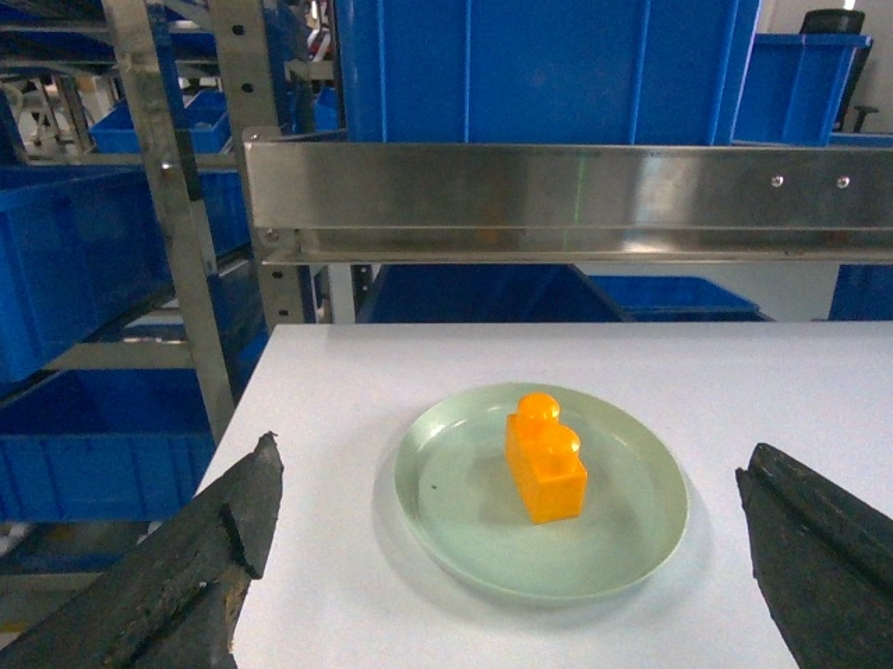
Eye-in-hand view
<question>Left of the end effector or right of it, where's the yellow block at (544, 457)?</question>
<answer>right</answer>
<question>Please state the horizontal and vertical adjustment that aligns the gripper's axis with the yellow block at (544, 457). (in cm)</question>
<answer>right 4.0 / down 14.9</answer>
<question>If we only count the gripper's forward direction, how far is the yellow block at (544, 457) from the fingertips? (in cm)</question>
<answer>17.5</answer>
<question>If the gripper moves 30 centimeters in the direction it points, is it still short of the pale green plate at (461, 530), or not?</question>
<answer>nope</answer>
